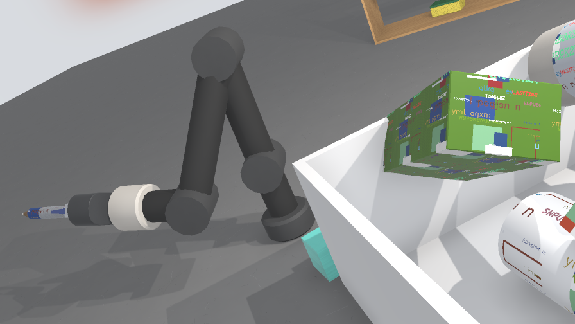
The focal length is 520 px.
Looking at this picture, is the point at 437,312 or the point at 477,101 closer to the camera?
the point at 437,312

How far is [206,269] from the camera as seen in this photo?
779 mm

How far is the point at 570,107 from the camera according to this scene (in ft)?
2.068

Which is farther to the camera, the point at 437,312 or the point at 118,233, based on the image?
the point at 118,233

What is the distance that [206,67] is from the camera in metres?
0.663

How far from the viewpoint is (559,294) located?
427mm

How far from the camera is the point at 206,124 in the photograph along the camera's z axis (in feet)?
2.210

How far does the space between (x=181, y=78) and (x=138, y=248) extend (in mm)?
1602

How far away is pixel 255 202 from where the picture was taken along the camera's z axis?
3.024ft

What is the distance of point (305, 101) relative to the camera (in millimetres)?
1342

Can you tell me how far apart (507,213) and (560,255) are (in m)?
0.201

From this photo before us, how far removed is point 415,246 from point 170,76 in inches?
85.87

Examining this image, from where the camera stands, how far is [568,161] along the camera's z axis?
2.145 feet

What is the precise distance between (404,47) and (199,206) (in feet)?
3.148

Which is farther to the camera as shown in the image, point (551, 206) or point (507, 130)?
point (551, 206)

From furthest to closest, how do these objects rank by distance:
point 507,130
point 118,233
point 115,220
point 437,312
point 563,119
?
1. point 118,233
2. point 115,220
3. point 563,119
4. point 507,130
5. point 437,312

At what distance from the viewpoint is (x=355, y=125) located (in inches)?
41.89

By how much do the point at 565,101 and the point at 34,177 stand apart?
1.675 meters

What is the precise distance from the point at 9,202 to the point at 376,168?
1398mm

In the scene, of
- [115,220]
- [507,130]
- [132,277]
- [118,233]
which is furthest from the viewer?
[118,233]

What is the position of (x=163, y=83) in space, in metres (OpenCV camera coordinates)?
(-0.598, -0.378, 2.493)

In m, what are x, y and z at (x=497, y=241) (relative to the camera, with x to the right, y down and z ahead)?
(0.236, 0.089, 0.584)

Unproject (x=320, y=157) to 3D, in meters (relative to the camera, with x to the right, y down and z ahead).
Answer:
(0.036, -0.005, 0.558)
